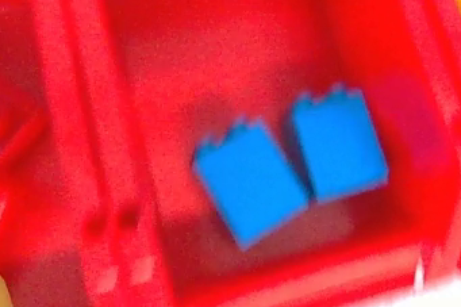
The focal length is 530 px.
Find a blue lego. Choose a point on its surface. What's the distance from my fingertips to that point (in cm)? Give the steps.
Where the fingertips would meet: at (273, 303), depth ≈ 9.3 cm
Blue lego: at (249, 177), depth ≈ 20.9 cm
Forward = object depth - fingertip depth = 20.9 - 9.3 = 11.6 cm
Right of the fingertips ≈ -0.8 cm
Down from the fingertips ≈ -0.6 cm
Total distance = sqrt(forward^2 + right^2 + down^2) = sqrt(11.6^2 + (-0.8)^2 + (-0.6)^2) = 11.6 cm
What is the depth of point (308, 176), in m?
0.230
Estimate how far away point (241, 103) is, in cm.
24.9
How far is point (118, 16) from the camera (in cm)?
24.9
